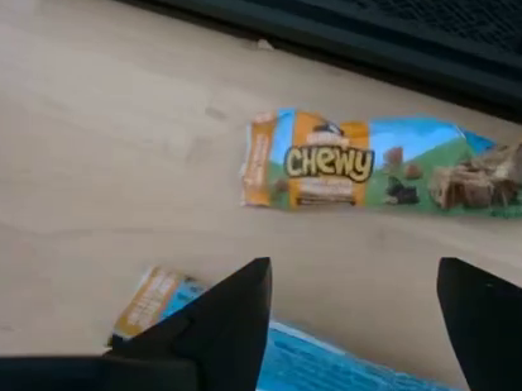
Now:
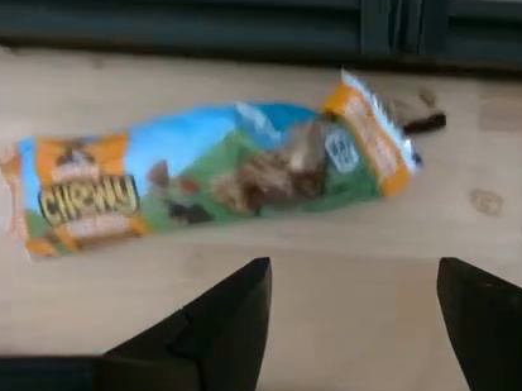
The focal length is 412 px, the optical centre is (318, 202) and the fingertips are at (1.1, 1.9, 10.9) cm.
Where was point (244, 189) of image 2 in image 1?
[449, 185]
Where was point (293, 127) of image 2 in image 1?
[496, 149]
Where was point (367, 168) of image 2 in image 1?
out of view
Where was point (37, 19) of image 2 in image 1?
[312, 29]
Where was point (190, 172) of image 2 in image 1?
[418, 160]
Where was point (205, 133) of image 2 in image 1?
[437, 134]
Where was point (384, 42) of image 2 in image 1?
out of view
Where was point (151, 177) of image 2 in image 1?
[387, 157]
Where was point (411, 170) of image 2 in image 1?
out of view
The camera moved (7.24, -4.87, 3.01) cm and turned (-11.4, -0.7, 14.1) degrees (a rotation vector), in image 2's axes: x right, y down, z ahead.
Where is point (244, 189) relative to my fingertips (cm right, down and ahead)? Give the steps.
Match in image 1: (449, 185)
Lens distortion: small
Corrected for the turn = (449, 185) rotated by (11.4, 0.7, -14.1) degrees = (441, 68)
Disparity in x = 441 − 244 = 197 px
Pixels from centre = 441 − 318 = 123 px
Depth = (focal length × move right − pixels from centre × move ahead) ÷ disparity = (412 × 7.24 − 123 × 3.01) ÷ 197 = (2982.88 − 370.23) ÷ 197 = 2612.65 ÷ 197 = 13.3 cm
Right of the camera = (x − centre x) × depth ÷ focal length = (244 − 318) × 13.3 ÷ 412 = -2.4 cm
Down from the camera = (y − centre y) × depth ÷ focal length = (189 − 202) × 13.3 ÷ 412 = -0.4 cm
Offset = (right, down, depth) − fingertips = (-2.4, -0.4, 13.3) − (1.1, 1.9, 10.9) = (-3.5, -2.3, 2.4) cm
Between the fingers? no
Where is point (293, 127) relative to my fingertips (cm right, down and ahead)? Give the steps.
Match in image 1: (496, 149)
Lens distortion: small
Corrected for the turn = (496, 149) rotated by (11.4, 0.7, -14.1) degrees = (483, 16)
Disparity in x = 483 − 293 = 190 px
Pixels from centre = 483 − 318 = 165 px
Depth = (focal length × move right − pixels from centre × move ahead) ÷ disparity = (412 × 7.24 − 165 × 3.01) ÷ 190 = (2982.88 − 496.65) ÷ 190 = 2486.23 ÷ 190 = 13.1 cm
Right of the camera = (x − centre x) × depth ÷ focal length = (293 − 318) × 13.1 ÷ 412 = -0.8 cm
Down from the camera = (y − centre y) × depth ÷ focal length = (127 − 202) × 13.1 ÷ 412 = -2.4 cm
Offset = (right, down, depth) − fingertips = (-0.8, -2.4, 13.1) − (1.1, 1.9, 10.9) = (-1.9, -4.3, 2.2) cm
Between the fingers? no
